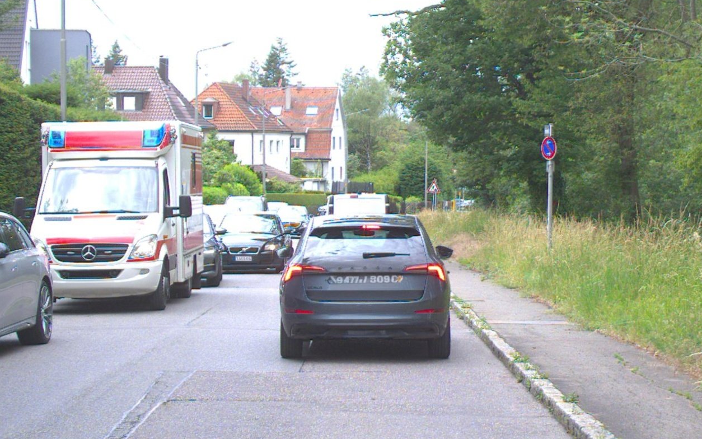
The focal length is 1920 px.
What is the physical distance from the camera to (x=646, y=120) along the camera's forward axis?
47181mm

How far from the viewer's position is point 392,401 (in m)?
15.2

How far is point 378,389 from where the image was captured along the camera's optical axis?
16.3 metres

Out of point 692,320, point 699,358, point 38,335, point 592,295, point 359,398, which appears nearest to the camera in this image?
point 359,398

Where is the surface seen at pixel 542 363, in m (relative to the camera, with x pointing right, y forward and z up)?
(1.76, 17.61, -1.31)

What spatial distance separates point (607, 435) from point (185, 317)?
1463 cm

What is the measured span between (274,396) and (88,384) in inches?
69.4

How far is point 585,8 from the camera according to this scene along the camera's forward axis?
139 feet

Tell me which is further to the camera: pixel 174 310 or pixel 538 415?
pixel 174 310

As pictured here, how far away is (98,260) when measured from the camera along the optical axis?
27.2 metres

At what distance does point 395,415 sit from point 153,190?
50.0 feet

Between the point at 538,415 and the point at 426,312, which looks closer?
the point at 538,415

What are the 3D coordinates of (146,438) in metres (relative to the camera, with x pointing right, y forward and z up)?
(-1.35, 12.66, -1.43)

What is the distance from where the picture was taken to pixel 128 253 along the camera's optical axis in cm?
2710

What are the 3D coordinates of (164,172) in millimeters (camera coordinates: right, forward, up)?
(-2855, 29431, 711)

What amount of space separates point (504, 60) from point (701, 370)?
39272mm

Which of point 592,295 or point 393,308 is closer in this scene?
point 393,308

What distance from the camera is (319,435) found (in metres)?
12.9

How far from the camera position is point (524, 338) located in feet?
69.2

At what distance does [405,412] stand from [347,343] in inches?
176

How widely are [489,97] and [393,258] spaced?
122 ft

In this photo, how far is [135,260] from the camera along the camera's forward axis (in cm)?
2704

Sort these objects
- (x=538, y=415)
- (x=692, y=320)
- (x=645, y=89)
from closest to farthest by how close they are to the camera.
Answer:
(x=538, y=415) < (x=692, y=320) < (x=645, y=89)
